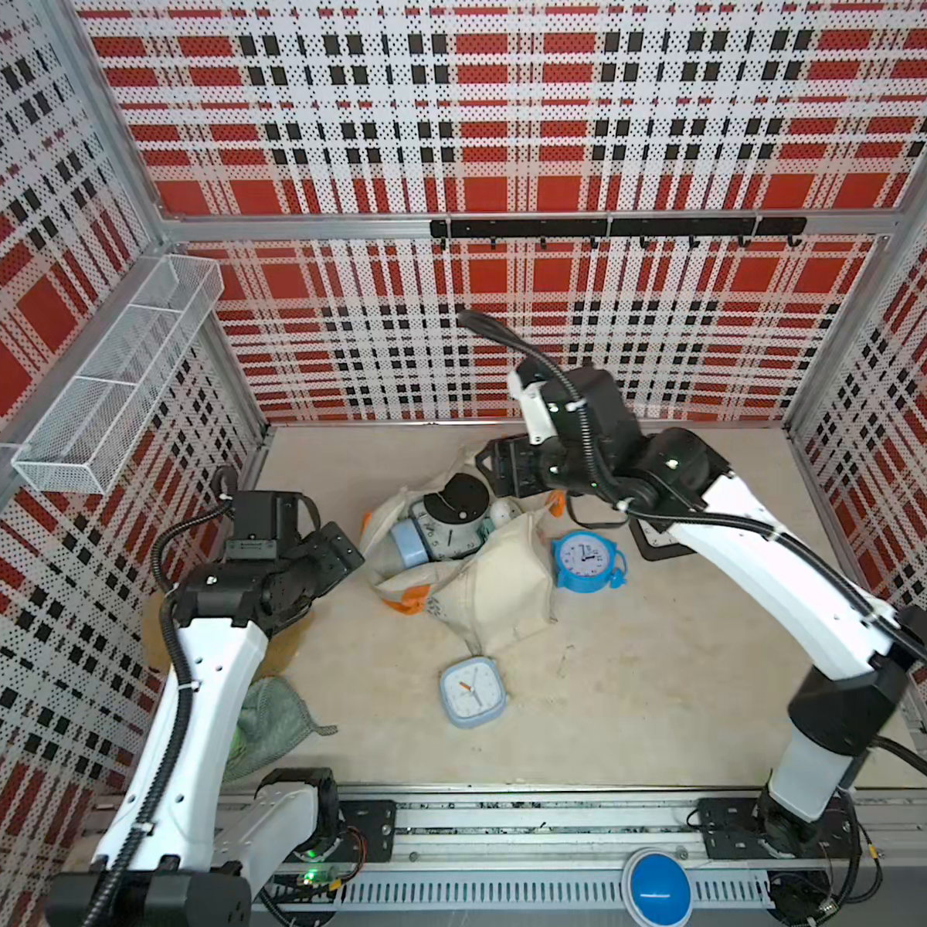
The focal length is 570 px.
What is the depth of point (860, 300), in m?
1.00
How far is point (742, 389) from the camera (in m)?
1.21
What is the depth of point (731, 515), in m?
0.45
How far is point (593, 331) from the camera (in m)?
1.11
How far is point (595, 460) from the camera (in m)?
0.49
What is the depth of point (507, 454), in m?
0.60
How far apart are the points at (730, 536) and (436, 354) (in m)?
0.82
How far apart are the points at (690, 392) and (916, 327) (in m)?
0.41
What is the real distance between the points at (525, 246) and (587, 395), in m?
0.58
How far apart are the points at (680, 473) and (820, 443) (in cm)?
89.7
